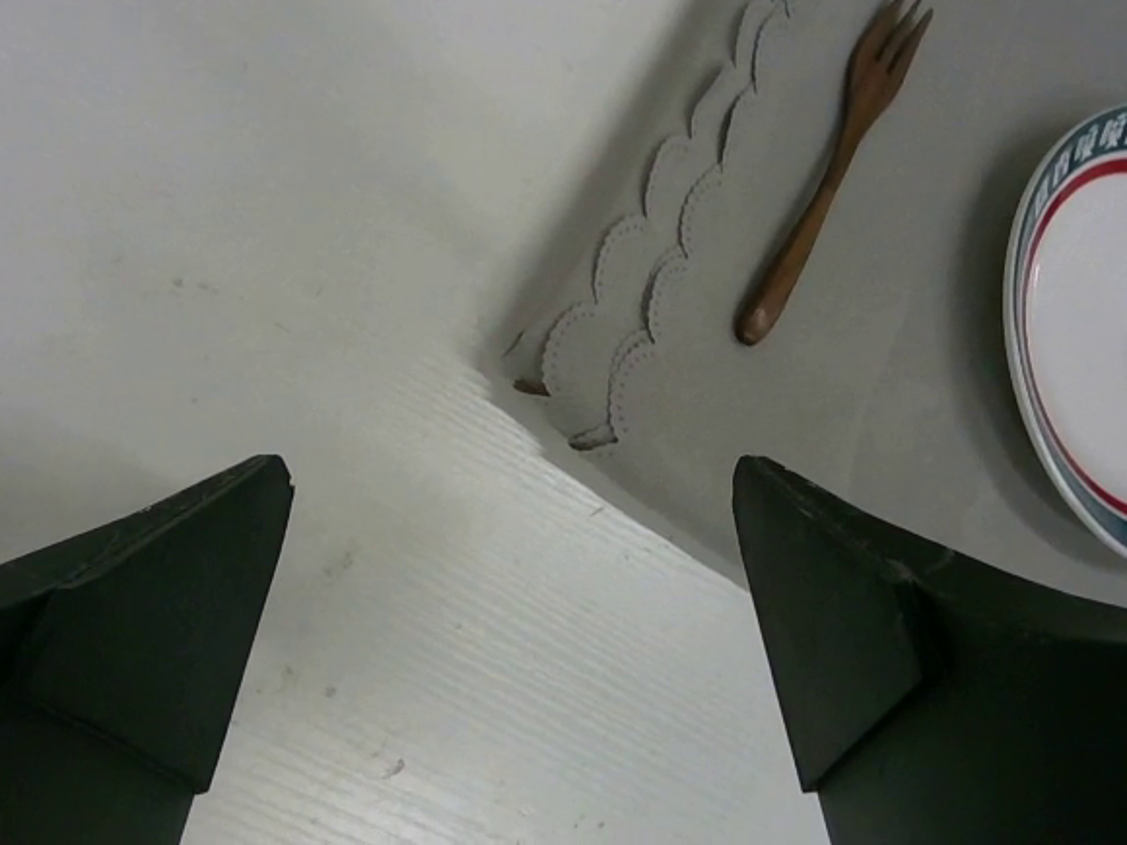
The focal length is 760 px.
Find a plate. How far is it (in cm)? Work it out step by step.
Pixel: (1100, 302)
Edges: (1085, 121), (1085, 523)
Size in the image = 523 - 121 = 402 px
Physical size ≈ 16.1 cm
Depth = focal length × physical size / size in the image = 760 × 16.1 / 402 = 30.4 cm
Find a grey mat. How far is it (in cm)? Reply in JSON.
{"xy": [935, 401], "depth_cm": 29.5}
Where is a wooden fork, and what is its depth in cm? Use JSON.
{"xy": [828, 175], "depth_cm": 28.2}
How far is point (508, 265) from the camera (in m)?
0.252
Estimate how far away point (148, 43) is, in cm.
22.5
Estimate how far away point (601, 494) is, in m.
0.255
